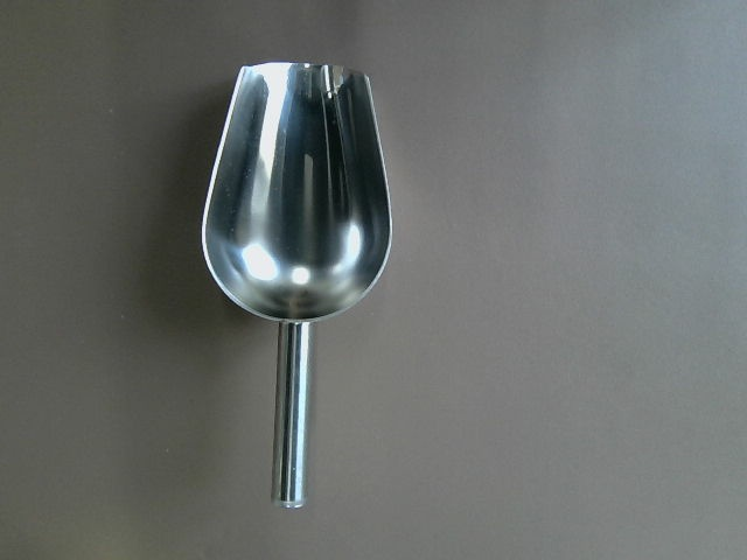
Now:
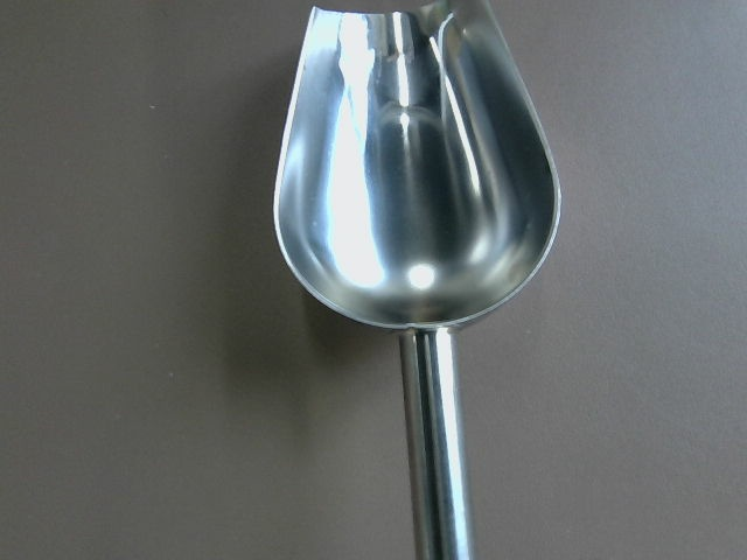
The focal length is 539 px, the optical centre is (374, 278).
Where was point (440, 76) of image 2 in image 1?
[331, 128]
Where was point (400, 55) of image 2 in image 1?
[305, 107]
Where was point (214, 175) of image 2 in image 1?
[159, 173]
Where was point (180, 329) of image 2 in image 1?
[128, 285]
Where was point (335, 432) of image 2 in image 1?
[236, 366]
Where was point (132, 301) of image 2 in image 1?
[92, 261]
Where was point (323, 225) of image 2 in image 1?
[238, 232]
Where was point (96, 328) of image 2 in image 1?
[64, 277]
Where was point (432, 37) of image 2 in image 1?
[328, 97]
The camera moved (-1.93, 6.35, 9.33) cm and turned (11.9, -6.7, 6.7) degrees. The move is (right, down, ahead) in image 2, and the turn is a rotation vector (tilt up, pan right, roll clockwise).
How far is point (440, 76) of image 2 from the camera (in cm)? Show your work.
In image 1: (331, 128)
Lens distortion: small
With the camera's turn undone = (331, 128) rotated by (-11.9, 6.7, -6.7) degrees = (384, 246)
Parallax in y = 246 − 76 = 170 px
Pixels from centre = 246 − 278 = -32 px
Depth = (focal length × move down − pixels from centre × move ahead) / parallax = (539 × 6.35 − (-32) × 9.33) / 170 = (3422.65 − (-298.56)) / 170 = 3721.21 / 170 = 21.9 cm
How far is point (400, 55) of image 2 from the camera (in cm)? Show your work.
In image 1: (305, 107)
Lens distortion: small
With the camera's turn undone = (305, 107) rotated by (-11.9, 6.7, -6.7) degrees = (358, 230)
Parallax in y = 230 − 55 = 175 px
Pixels from centre = 230 − 278 = -48 px
Depth = (focal length × move down − pixels from centre × move ahead) / parallax = (539 × 6.35 − (-48) × 9.33) / 175 = (3422.65 − (-447.84)) / 175 = 3870.49 / 175 = 22.1 cm
